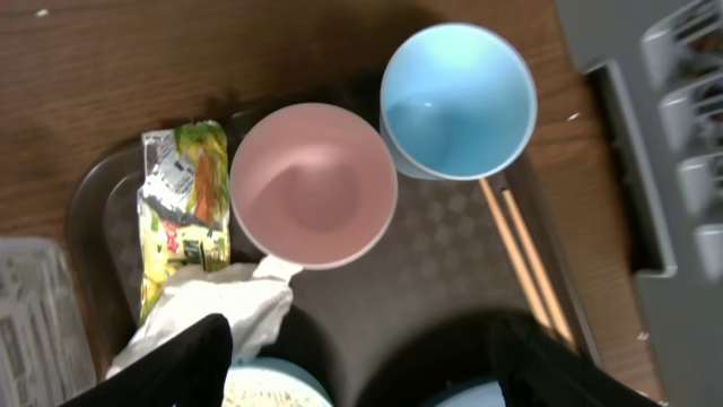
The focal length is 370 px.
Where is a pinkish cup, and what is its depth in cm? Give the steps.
Location: (312, 169)
Edges: (236, 153), (391, 215)
Size in the image = √((391 - 236)² + (215 - 153)²) = 167 px
Actual size ≈ 7.6 cm
Depth = focal length · actual size / size in the image = 370 · 7.6 / 167 = 16.8 cm
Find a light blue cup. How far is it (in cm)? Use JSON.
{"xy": [458, 85], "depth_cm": 20.7}
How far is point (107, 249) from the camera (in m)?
0.240
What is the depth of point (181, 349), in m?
0.073
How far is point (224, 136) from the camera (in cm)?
21.4
